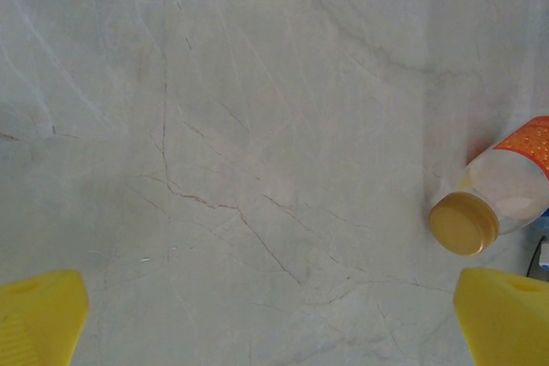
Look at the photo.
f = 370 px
### How far forward of the tool tip is the orange label, along the tool axis (cm)? Number only.
18

### side-to-side offset of the orange label from fingertips
Report lengths in cm.
right: 21

